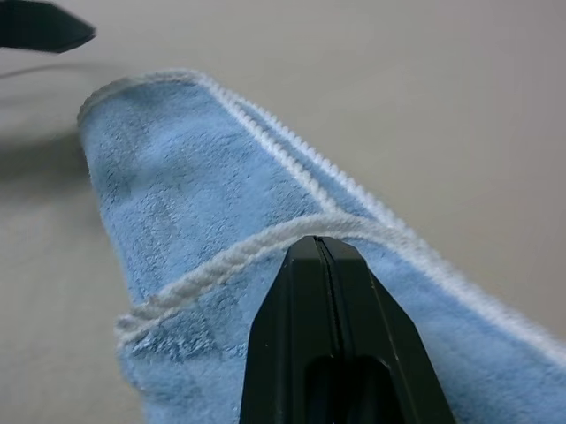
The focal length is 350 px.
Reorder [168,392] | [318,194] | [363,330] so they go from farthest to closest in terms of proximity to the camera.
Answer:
[318,194], [168,392], [363,330]

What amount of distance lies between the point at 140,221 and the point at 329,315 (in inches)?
4.20

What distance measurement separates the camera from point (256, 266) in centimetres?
11.6

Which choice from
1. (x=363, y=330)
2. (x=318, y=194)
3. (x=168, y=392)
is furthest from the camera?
(x=318, y=194)

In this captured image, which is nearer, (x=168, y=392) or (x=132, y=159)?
(x=168, y=392)

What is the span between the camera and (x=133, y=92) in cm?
19.4

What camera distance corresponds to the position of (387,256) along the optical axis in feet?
0.401

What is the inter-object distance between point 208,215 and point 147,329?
51 millimetres

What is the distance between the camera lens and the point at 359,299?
0.066m

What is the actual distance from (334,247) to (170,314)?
0.191 ft

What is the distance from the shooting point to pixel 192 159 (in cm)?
16.4

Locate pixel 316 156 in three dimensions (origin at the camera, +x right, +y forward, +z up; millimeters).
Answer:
(18, 164, 26)

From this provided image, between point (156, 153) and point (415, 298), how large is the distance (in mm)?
130

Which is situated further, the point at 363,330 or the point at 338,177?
the point at 338,177

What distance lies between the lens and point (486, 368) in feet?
0.318

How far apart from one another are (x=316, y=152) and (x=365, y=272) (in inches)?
4.07

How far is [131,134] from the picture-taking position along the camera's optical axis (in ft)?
0.582

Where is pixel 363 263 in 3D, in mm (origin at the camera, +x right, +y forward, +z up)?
(18, 74, -11)

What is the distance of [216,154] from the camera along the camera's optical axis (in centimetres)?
16.5

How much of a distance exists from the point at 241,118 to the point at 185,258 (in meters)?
0.088

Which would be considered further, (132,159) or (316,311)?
(132,159)

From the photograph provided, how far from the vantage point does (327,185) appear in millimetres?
147

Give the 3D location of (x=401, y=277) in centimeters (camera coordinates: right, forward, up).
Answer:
(4.1, 11.7, -2.2)
